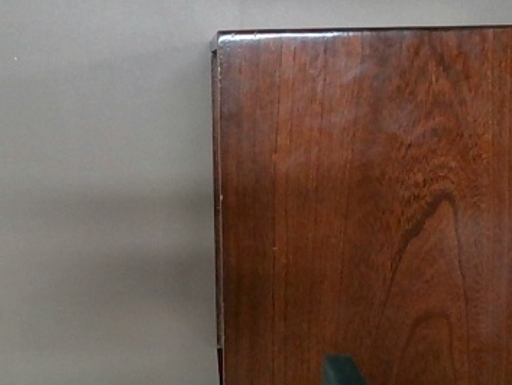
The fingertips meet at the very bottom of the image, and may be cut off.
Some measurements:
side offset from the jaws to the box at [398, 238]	154 mm to the right
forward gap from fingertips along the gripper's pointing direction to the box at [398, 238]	229 mm
